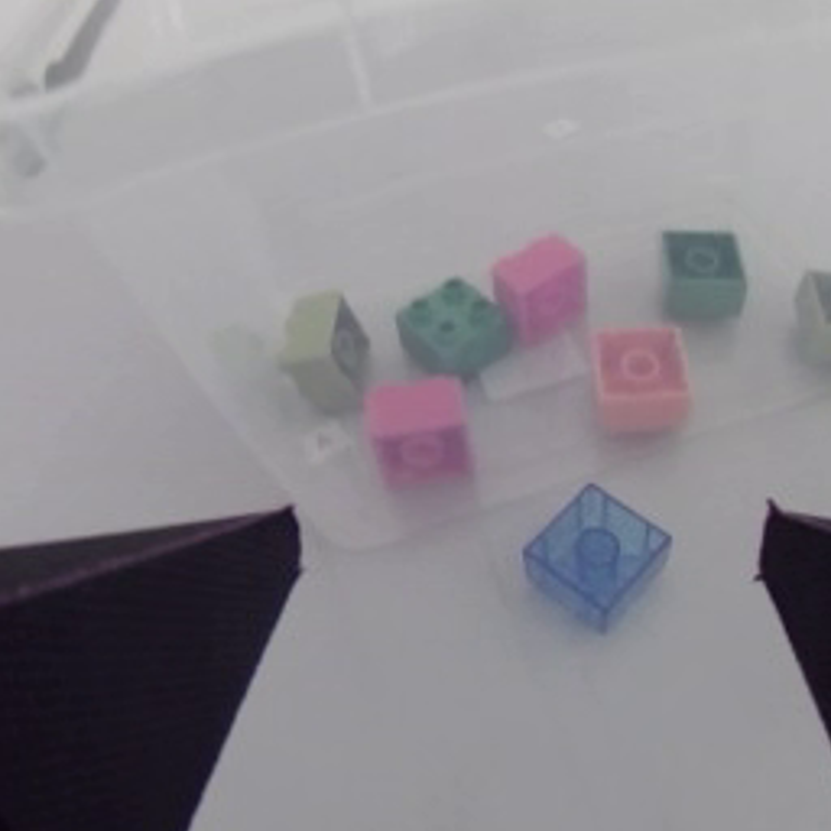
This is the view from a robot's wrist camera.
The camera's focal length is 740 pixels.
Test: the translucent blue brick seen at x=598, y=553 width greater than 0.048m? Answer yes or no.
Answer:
No
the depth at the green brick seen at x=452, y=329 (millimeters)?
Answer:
The camera is 167mm from the green brick seen at x=452, y=329.
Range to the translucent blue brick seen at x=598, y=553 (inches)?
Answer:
Close to 8.1in.
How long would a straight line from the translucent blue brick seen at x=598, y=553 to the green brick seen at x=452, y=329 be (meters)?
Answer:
It's about 0.083m.
